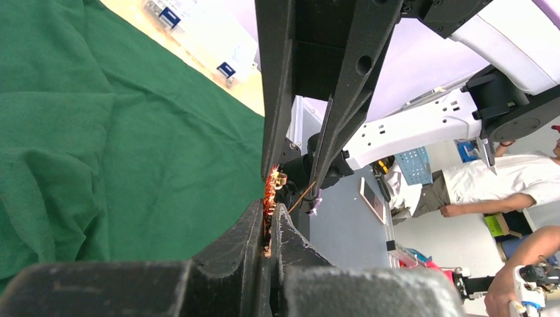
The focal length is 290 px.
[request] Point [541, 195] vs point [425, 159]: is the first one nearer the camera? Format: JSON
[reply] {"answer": false}
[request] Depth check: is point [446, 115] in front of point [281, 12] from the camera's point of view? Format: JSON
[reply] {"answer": false}
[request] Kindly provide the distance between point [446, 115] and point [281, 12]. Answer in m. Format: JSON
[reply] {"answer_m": 0.351}
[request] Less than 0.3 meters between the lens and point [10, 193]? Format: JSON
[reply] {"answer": true}
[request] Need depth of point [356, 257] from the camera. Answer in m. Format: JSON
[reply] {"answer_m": 0.684}
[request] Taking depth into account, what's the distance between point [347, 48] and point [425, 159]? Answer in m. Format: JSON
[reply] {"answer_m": 1.078}
